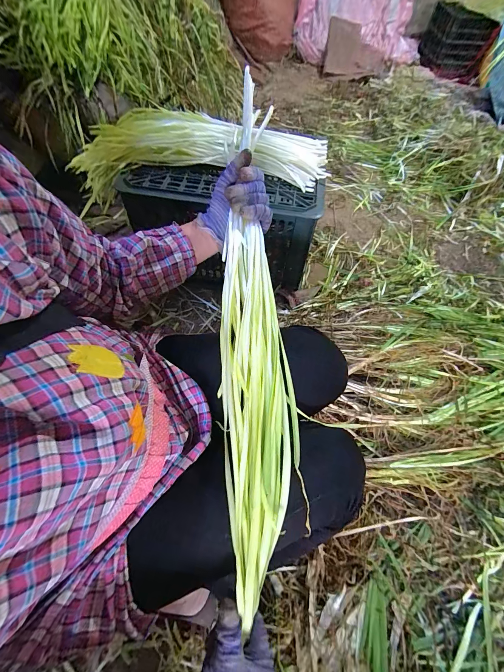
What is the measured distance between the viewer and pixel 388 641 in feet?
1.486

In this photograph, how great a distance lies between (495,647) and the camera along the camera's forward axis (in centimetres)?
47.3

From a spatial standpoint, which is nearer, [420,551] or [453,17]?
[420,551]

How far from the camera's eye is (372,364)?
2.020ft

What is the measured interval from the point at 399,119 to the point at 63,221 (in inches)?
72.90

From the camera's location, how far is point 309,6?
1.638 m

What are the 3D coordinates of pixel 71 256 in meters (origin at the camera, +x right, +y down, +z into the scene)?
(-0.188, -0.082, 0.283)

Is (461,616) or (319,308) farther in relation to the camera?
(319,308)

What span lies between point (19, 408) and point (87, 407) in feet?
0.131

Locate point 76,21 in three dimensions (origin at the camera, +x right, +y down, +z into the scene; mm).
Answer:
(-430, -770, 665)

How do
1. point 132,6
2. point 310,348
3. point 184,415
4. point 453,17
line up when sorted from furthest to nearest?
point 453,17, point 132,6, point 310,348, point 184,415

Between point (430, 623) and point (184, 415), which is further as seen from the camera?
point (430, 623)

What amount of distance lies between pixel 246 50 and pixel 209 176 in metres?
1.917

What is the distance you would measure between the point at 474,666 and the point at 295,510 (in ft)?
1.621

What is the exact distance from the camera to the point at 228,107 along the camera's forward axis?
115.5 cm

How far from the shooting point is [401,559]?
0.524 m

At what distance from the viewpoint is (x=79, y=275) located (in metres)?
0.297

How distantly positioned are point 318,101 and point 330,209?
102.4 centimetres

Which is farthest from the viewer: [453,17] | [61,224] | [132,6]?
[453,17]

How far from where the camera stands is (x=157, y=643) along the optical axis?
473mm

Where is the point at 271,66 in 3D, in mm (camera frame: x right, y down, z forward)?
(134, -1823, 1841)

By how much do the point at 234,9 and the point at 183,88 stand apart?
1409 mm

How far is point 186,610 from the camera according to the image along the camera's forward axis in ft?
1.480
